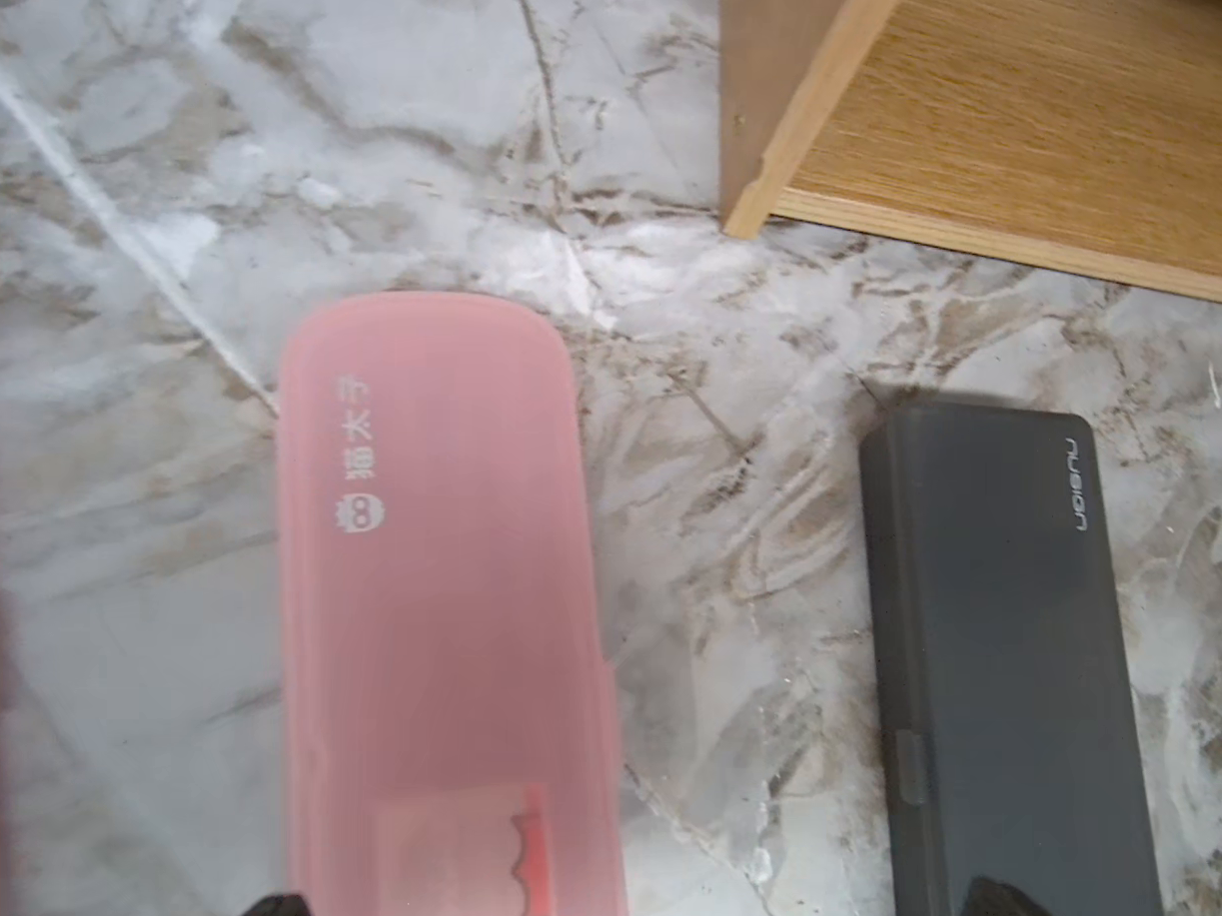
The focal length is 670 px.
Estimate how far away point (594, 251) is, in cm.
20.9
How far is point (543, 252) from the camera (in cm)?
20.5
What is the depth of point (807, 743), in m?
0.196
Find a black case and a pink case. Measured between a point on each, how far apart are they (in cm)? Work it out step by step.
Black case: pixel (1013, 771), depth ~ 18.2 cm
Pink case: pixel (447, 675), depth ~ 15.9 cm
Difference across the image ~ 14.9 cm
Depth difference = 18.2 - 15.9 = 2.3 cm
Straight-line distance = sqrt(difference across the image**2 + depth difference**2) = sqrt(14.9**2 + 2.3**2) = 15.1 cm
